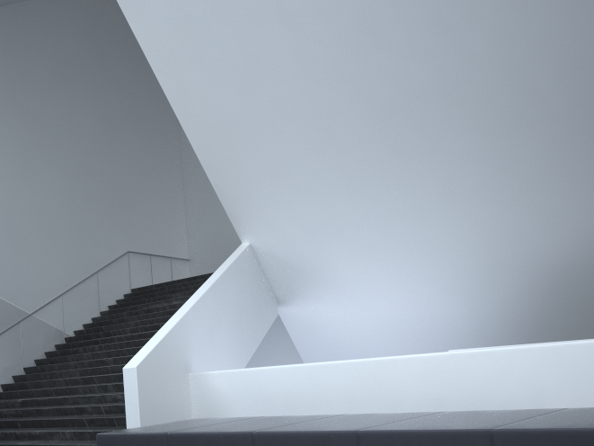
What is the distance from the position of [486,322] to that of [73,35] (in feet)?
46.2

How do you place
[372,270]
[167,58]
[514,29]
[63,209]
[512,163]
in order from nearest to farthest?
1. [514,29]
2. [512,163]
3. [167,58]
4. [372,270]
5. [63,209]

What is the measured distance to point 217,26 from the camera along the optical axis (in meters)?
12.2

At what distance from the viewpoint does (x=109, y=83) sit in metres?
23.4

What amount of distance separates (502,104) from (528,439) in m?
6.12

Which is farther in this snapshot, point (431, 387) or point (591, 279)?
point (591, 279)

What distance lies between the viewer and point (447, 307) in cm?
1513

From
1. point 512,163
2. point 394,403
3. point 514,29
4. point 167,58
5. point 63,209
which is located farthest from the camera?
point 63,209

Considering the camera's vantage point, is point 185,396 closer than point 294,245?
Yes

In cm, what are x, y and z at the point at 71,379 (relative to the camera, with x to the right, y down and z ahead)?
(-457, 316, 1584)

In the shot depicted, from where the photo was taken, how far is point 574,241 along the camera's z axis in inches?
470

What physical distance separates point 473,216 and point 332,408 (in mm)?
3855

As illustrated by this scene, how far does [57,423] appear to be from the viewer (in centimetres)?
1364

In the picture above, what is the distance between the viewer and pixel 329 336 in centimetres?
1875

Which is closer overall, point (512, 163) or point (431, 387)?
point (431, 387)

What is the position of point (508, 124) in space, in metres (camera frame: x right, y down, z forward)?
(2.81, -1.31, 10.83)

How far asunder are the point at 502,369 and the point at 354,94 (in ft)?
15.1

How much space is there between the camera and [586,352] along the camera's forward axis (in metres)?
8.95

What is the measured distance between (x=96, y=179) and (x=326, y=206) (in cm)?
980

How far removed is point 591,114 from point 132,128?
54.6 feet

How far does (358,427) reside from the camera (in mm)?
6548

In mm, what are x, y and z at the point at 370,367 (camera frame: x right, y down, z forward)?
(996, 1955, 10771)

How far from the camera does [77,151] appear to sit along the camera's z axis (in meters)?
21.5
